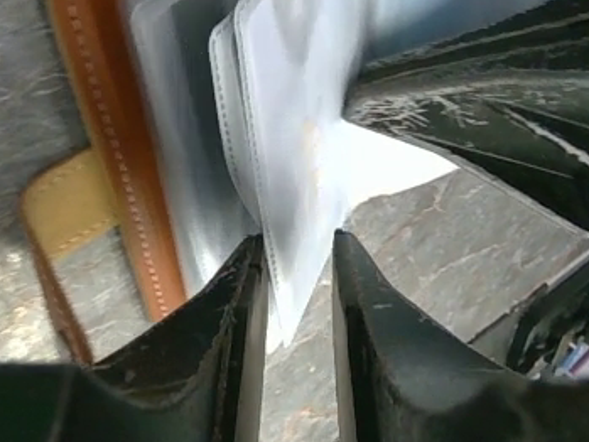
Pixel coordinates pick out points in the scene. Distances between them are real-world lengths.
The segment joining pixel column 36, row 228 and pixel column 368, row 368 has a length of eight centimetres.
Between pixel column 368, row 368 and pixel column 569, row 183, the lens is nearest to pixel column 368, row 368.
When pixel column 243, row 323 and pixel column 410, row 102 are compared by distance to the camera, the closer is pixel column 243, row 323.
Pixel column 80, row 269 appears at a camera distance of fifteen centimetres.
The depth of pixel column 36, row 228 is fourteen centimetres.
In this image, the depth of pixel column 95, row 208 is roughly fourteen centimetres.
